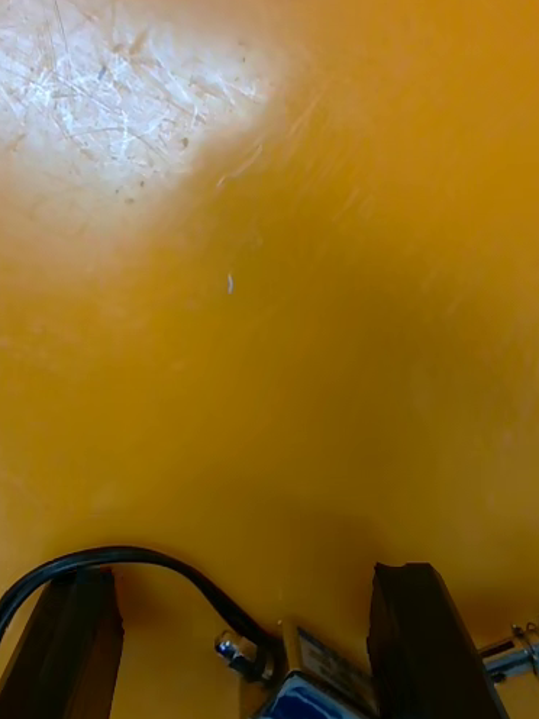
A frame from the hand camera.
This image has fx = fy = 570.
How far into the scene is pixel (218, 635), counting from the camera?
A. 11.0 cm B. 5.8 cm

A

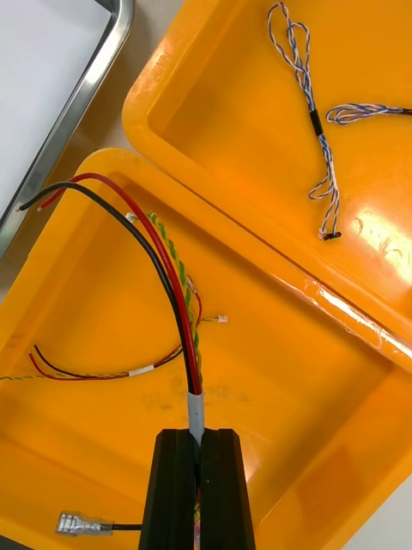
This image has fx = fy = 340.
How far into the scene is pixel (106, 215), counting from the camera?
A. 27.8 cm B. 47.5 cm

A

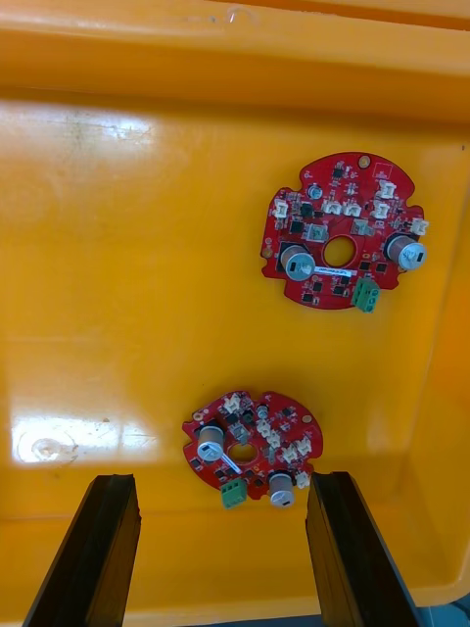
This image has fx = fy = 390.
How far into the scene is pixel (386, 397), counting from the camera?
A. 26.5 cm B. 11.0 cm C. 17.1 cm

A

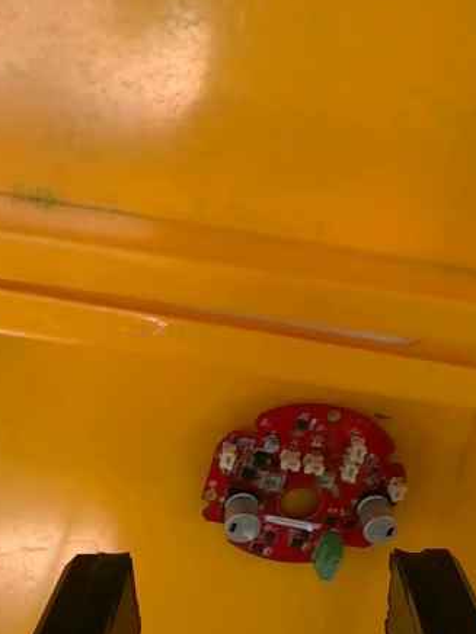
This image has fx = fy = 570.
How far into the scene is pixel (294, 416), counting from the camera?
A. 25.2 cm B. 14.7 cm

A

